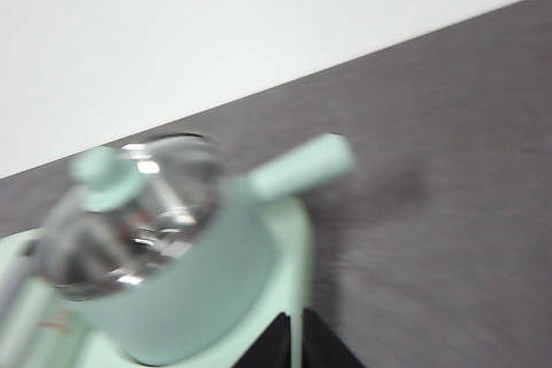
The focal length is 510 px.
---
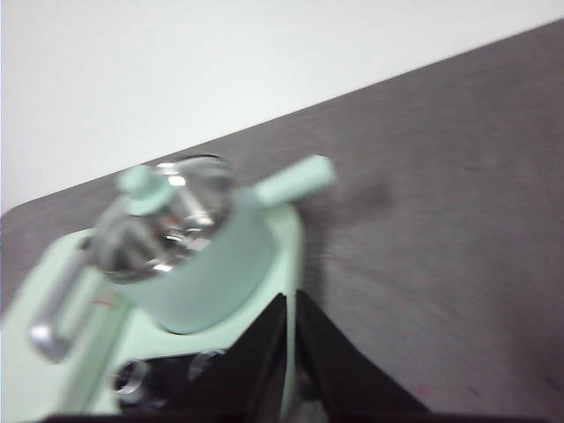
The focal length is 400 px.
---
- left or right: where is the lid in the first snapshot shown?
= left
